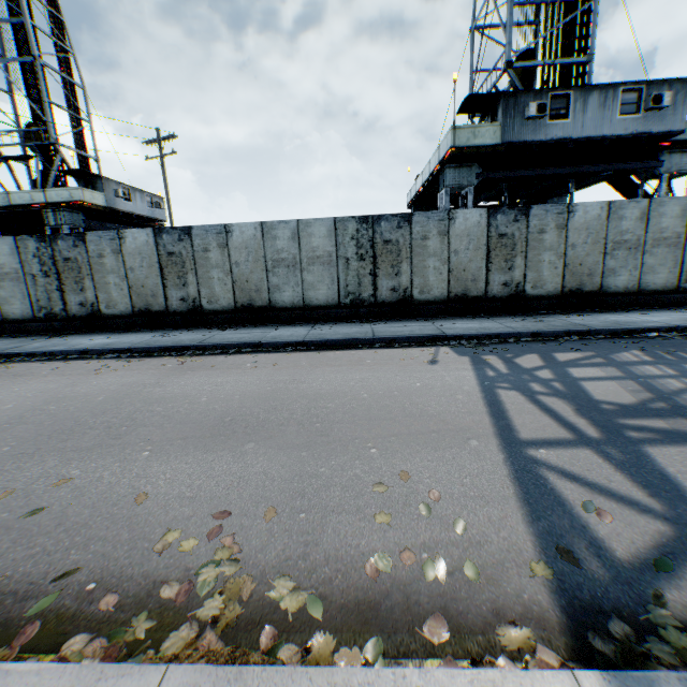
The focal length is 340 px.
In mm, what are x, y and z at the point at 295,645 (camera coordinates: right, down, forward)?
(-263, 1661, 1888)

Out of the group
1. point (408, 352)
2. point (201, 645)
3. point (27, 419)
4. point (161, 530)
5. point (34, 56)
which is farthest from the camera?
point (34, 56)

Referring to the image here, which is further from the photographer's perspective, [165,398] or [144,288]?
[144,288]

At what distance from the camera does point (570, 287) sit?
1132cm

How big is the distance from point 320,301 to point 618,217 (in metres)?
9.83

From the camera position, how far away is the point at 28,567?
2.50m

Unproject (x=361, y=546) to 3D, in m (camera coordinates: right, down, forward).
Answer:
(0.13, 1.50, 2.53)

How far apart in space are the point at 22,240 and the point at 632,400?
17226 mm

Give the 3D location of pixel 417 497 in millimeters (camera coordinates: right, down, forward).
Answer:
(650, 1361, 3035)

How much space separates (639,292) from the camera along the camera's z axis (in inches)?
443

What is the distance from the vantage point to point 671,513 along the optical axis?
8.85ft

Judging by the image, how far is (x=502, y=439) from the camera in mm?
3938

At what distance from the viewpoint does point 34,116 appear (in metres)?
25.5

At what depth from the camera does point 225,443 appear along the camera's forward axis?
4.17m

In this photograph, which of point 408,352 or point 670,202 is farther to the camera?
point 670,202

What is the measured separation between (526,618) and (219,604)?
1831mm

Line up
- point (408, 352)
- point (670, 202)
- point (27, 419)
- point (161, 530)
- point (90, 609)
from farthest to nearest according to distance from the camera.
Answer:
1. point (670, 202)
2. point (408, 352)
3. point (27, 419)
4. point (161, 530)
5. point (90, 609)

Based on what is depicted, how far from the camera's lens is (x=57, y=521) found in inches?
117

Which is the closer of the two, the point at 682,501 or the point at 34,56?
the point at 682,501

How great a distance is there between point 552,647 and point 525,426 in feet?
8.90

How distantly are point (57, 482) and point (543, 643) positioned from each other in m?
4.37

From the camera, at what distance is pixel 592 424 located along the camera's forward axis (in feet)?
13.7

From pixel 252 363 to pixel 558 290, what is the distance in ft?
33.1
